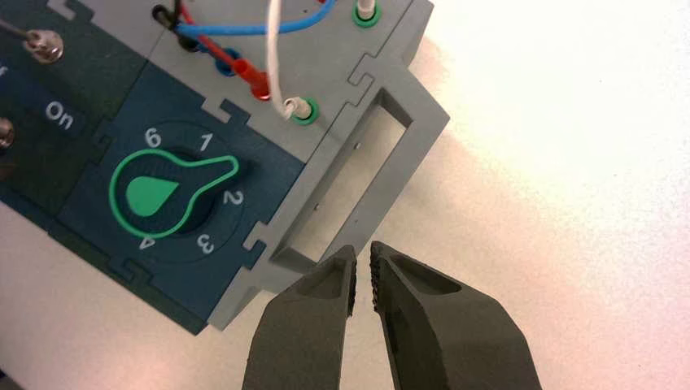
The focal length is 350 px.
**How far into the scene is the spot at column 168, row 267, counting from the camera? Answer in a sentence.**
The spot at column 168, row 267 is at a depth of 18.1 cm.

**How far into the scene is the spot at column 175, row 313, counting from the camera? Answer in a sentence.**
The spot at column 175, row 313 is at a depth of 18.1 cm.

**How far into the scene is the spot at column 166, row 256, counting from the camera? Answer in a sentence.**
The spot at column 166, row 256 is at a depth of 18.0 cm.

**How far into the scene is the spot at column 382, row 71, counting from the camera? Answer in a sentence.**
The spot at column 382, row 71 is at a depth of 16.9 cm.

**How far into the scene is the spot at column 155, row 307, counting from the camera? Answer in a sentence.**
The spot at column 155, row 307 is at a depth of 18.2 cm.

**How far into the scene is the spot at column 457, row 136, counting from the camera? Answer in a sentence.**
The spot at column 457, row 136 is at a depth of 25.3 cm.

